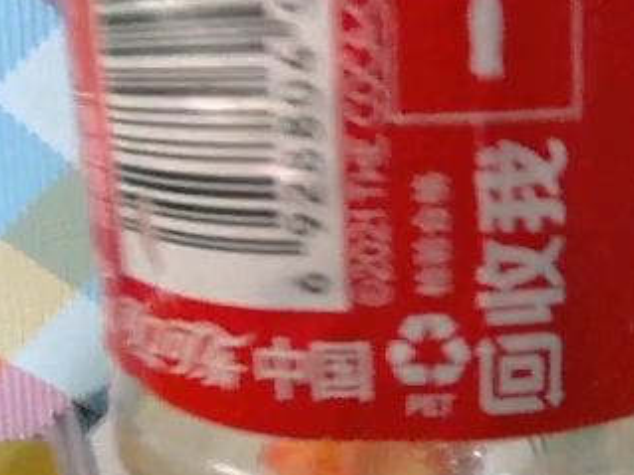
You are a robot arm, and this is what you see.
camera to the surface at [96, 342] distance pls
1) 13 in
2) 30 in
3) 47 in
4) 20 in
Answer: 2
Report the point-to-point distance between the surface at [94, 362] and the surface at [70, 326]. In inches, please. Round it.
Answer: 2 in
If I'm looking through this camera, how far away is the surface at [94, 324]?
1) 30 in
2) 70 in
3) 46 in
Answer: 1
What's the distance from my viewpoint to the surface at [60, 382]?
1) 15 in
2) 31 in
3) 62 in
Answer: 2
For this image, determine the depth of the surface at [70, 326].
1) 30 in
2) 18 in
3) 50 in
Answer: 1
